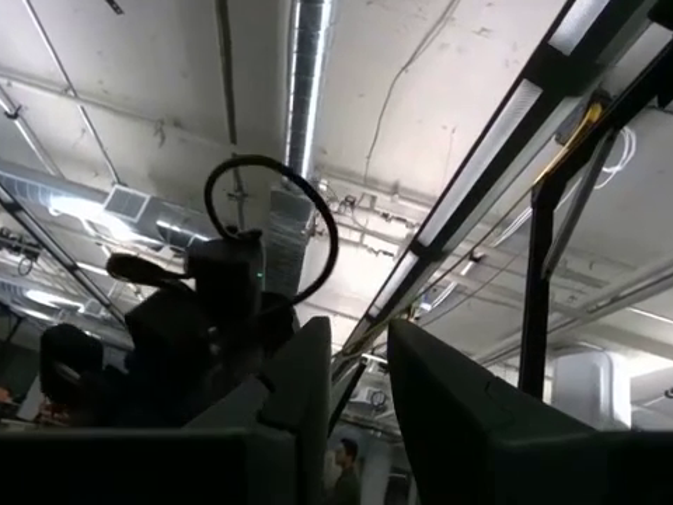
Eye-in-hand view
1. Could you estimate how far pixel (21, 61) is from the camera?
110.0in.
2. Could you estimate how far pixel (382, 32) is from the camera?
83.9in.
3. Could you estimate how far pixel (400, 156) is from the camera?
109.1in.
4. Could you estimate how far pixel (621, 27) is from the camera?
47.1in.
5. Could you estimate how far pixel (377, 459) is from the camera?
194.7in.
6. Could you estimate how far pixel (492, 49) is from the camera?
82.1in.
